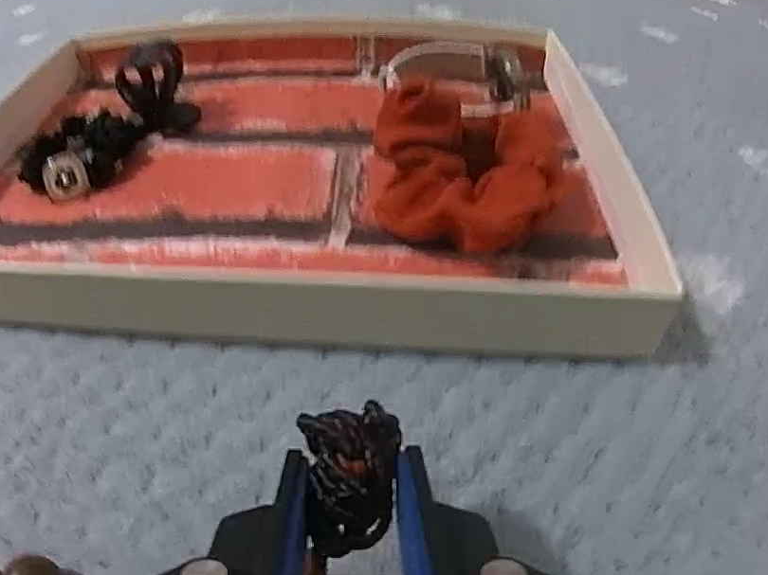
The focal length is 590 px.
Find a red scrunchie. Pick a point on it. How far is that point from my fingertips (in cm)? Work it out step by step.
Where the fingertips would meet: at (354, 473), depth ≈ 12.9 cm
Red scrunchie: at (477, 184), depth ≈ 22.2 cm
Ahead = object depth − fingertip depth = 22.2 − 12.9 = 9.3 cm
Right of the fingertips ≈ 4.9 cm
Down from the fingertips ≈ -8.7 cm
Total distance = √(ahead² + right² + down²) = √(9.3² + 4.9² + (-8.7)²) = 13.6 cm
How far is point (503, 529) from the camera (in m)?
0.156
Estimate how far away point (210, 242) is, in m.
0.239
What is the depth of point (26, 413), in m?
0.184
